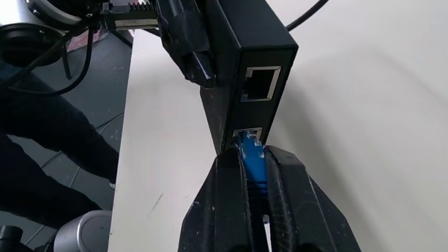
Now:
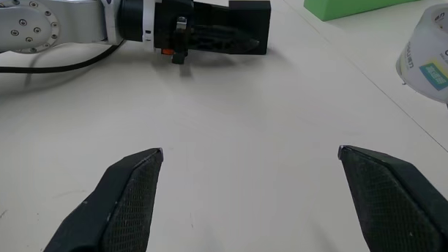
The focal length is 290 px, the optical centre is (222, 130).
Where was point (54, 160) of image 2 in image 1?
[196, 148]
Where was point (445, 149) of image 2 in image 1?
out of view
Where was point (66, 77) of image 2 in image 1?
hidden
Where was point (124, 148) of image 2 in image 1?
hidden
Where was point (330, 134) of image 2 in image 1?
out of view
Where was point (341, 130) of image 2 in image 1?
out of view
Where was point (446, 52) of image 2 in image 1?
out of view
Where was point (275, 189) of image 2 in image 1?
[428, 169]
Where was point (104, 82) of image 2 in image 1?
hidden
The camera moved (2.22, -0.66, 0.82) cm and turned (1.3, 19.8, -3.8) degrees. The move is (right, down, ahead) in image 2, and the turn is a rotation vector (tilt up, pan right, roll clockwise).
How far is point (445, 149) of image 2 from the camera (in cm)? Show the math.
Match in image 1: out of view, so can't triangulate
Depth ≈ 23.6 cm
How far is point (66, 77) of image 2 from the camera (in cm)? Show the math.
Match in image 1: hidden, so can't triangulate
Depth ≈ 29.0 cm
